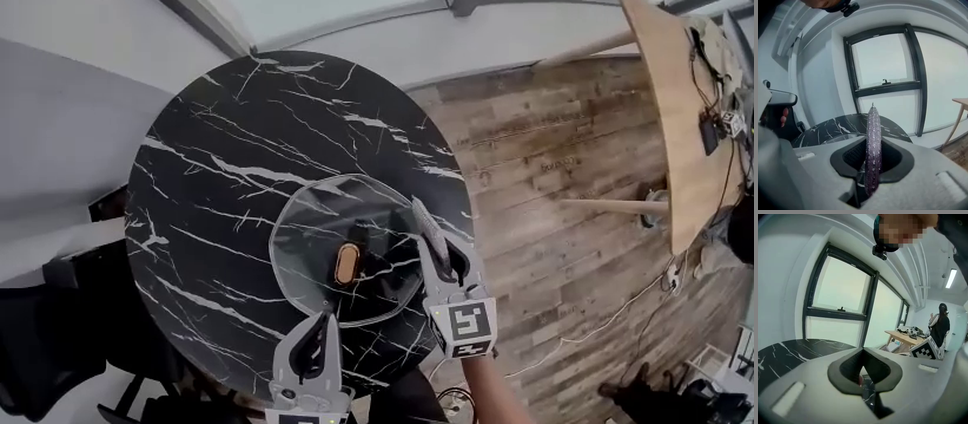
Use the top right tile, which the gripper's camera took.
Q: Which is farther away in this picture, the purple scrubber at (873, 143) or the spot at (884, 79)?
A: spot at (884, 79)
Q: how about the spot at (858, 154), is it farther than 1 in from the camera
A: yep
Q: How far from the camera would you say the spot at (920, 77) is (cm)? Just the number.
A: 48.9
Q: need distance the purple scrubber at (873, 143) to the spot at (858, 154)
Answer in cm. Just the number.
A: 2.6
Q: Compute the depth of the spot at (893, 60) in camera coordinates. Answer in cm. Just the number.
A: 62.4
